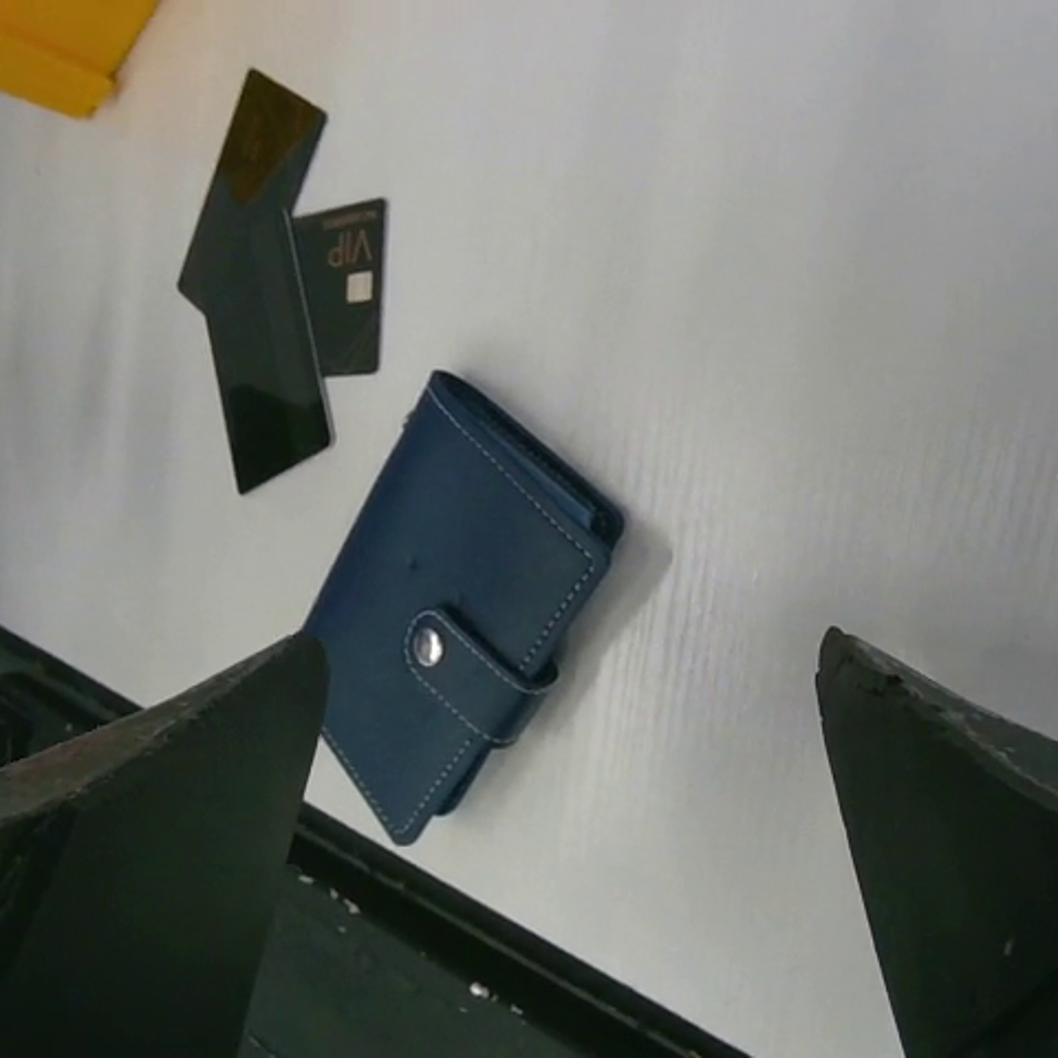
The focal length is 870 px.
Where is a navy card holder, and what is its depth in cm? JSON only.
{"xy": [477, 549], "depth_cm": 21.8}
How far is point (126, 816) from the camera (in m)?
0.084
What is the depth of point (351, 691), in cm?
24.4
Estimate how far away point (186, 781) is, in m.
0.097
